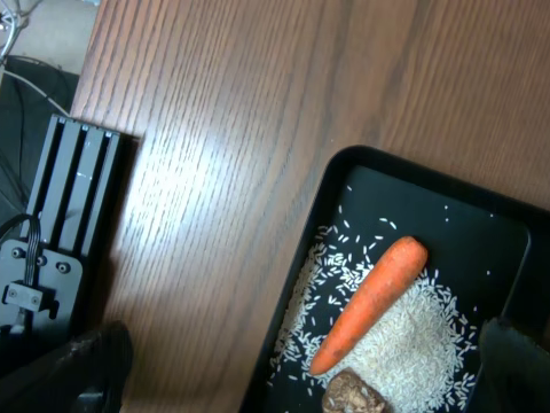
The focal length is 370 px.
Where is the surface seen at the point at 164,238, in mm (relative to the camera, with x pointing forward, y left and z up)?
(320, 92, -26)

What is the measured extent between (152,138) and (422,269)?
24.4cm

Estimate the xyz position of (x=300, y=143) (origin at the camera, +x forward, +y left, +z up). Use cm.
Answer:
(30.2, -2.1, 5.1)

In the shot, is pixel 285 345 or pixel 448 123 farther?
pixel 285 345

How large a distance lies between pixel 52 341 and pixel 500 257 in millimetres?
356

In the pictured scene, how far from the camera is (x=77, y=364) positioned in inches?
3.02

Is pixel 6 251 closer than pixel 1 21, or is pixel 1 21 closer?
pixel 6 251

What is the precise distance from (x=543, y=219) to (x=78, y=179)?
351 millimetres

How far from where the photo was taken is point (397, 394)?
0.960 feet

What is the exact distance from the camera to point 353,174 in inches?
11.66

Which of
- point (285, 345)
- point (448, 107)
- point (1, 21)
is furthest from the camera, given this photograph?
point (1, 21)

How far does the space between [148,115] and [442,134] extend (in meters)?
0.24

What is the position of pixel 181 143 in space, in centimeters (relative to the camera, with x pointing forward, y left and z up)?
(31.4, 7.6, 5.1)

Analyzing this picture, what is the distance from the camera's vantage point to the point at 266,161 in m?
0.31

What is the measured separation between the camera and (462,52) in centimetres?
28.2

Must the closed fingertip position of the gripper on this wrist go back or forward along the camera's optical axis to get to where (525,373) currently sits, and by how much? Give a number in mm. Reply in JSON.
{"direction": "back", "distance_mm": 21}

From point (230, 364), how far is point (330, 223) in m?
0.15

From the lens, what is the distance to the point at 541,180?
0.28 meters

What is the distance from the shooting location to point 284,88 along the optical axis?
301mm

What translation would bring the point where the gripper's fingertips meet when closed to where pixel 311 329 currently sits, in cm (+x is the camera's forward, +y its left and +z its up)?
(21.2, -2.3, -6.8)

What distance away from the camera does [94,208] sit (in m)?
0.30

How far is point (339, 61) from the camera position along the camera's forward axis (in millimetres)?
294

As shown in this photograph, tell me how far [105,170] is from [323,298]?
0.651ft

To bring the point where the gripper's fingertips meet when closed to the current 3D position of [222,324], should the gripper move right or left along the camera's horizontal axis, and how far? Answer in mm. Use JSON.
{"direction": "left", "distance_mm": 50}

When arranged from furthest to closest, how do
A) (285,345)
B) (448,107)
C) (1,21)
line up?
1. (1,21)
2. (285,345)
3. (448,107)

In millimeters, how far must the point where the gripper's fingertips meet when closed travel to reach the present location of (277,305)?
205

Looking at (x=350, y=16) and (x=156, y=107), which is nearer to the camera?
(x=350, y=16)
